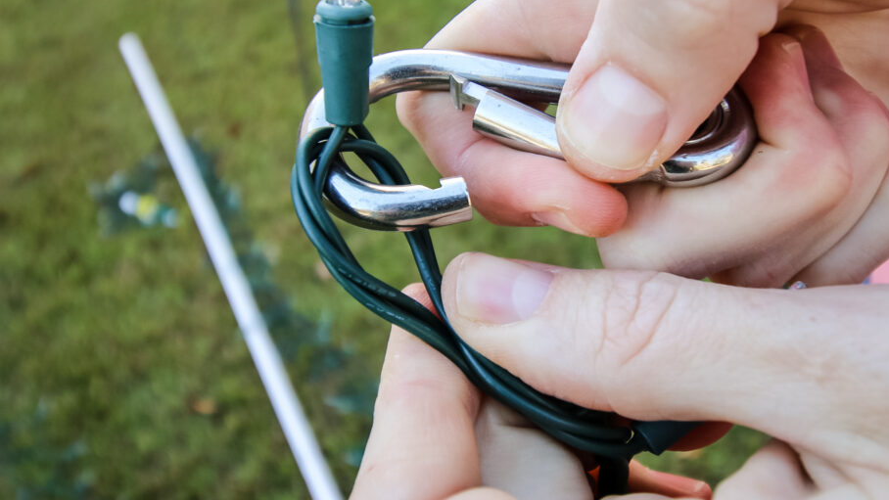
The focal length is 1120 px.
Quick one: depth of the green bulb socket at (x=345, y=60) (inches)? A rough figure will do.
=> Looks like 7 inches.
Compare the metal carabiner with the green bulb socket at (x=345, y=60) and say which is bigger.
=> It'd be the metal carabiner.
